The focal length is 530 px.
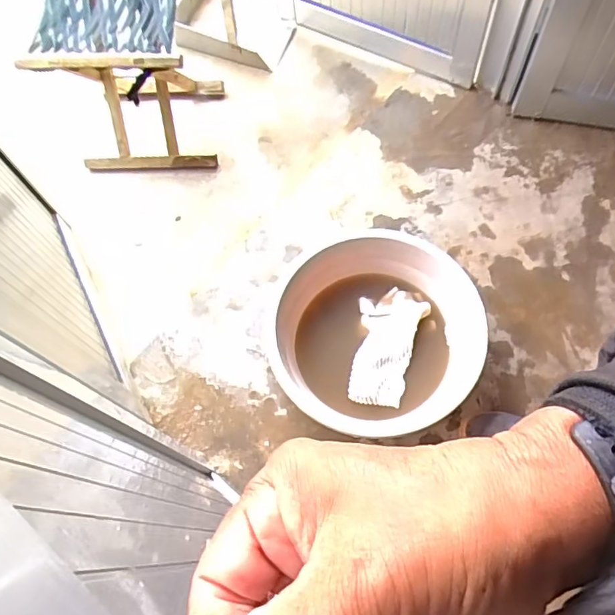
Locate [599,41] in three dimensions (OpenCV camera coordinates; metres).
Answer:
(0.587, -0.534, 1.059)

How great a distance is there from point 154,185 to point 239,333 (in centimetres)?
42.9

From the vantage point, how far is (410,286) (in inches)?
40.40

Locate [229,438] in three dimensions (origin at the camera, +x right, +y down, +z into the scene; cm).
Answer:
(-14.3, 24.0, 97.7)

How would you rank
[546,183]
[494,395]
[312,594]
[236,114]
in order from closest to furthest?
[312,594], [494,395], [546,183], [236,114]

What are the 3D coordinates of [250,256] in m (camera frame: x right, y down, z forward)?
(-0.120, -0.107, 1.137)

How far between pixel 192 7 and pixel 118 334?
90.3cm

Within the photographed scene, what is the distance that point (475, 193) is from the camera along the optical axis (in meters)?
1.16

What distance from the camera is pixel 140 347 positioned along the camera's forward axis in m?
1.07

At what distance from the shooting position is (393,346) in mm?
978

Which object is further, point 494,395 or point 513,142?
point 513,142

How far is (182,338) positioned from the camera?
1.07m

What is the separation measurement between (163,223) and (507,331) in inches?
30.22

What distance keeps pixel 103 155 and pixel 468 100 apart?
0.86 meters

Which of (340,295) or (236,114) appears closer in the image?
(340,295)

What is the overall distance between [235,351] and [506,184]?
69.4 centimetres

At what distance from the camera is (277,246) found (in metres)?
1.14

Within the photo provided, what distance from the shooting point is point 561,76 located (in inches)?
44.68

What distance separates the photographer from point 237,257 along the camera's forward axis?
114.3 centimetres

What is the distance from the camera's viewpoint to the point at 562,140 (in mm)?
1216

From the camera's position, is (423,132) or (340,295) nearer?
(340,295)

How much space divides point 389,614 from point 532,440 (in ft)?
0.20

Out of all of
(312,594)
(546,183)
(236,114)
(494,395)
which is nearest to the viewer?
(312,594)
